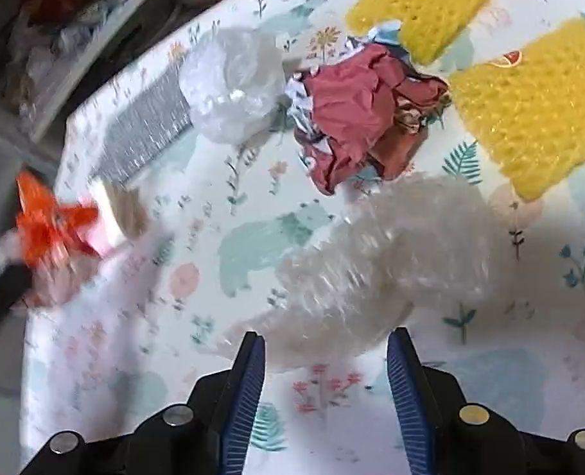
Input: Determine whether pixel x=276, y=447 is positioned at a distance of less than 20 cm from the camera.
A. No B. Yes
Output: B
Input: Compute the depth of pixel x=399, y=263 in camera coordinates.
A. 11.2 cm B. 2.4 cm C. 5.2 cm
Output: A
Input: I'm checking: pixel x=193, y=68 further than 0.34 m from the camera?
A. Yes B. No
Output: B
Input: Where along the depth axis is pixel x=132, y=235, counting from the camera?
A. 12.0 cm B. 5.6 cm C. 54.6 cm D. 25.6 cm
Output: D
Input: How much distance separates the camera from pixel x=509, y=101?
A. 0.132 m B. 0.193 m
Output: A
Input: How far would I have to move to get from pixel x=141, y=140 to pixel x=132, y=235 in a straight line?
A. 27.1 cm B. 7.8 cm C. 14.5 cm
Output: B
